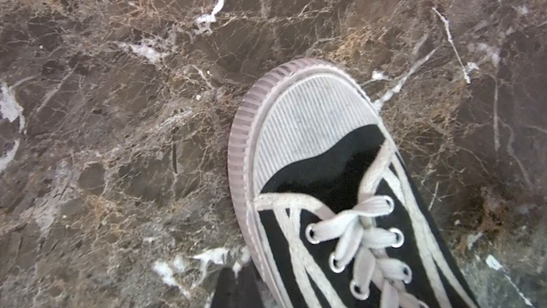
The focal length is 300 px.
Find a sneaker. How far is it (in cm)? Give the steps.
Location: (351, 255)
Edges: (253, 259), (410, 178)
Span in pixels = sqrt((410 - 253)**2 + (259 - 178)**2) = 177 px
Real span ~ 9.1 cm
Depth = focal length * real span / span in pixels = 300 * 9.1 / 177 = 15.4 cm
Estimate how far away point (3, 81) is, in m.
0.181
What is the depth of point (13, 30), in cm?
18.5
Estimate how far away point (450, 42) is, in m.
0.212
